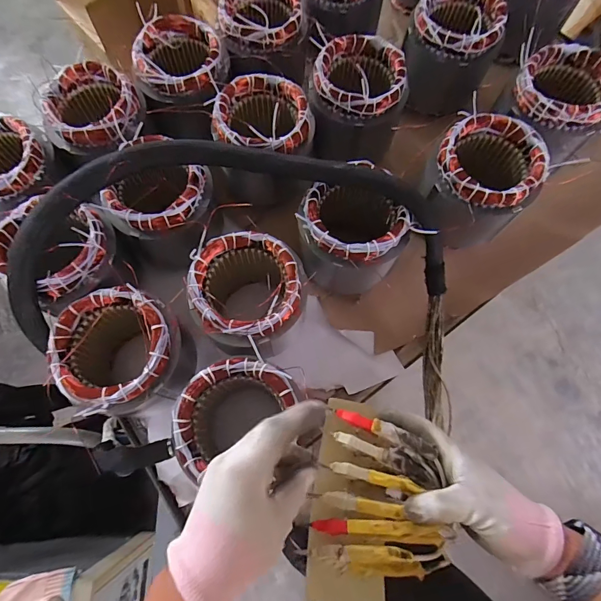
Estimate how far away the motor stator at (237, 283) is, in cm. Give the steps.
Opposite edges: (245, 230), (245, 354)
Actual size: about 17.6 cm
Apparent size = 354 - 230 = 124 px
Focal length: about 380 px
Depth = focal length * actual size / apparent size = 380 * 17.6 / 124 = 53.9 cm
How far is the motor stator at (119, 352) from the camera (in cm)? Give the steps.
Opposite edges: (45, 353), (196, 353)
Actual size: about 20.6 cm
Apparent size = 196 - 45 = 151 px
Depth = focal length * actual size / apparent size = 380 * 20.6 / 151 = 51.8 cm
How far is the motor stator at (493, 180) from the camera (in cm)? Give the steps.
Opposite edges: (483, 112), (483, 242)
Actual size: about 19.8 cm
Apparent size = 242 - 112 = 130 px
Depth = focal length * actual size / apparent size = 380 * 19.8 / 130 = 57.9 cm
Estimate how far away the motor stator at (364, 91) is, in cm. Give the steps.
Opposite edges: (356, 34), (356, 160)
Actual size: about 21.0 cm
Apparent size = 160 - 34 = 126 px
Depth = focal length * actual size / apparent size = 380 * 21.0 / 126 = 63.3 cm
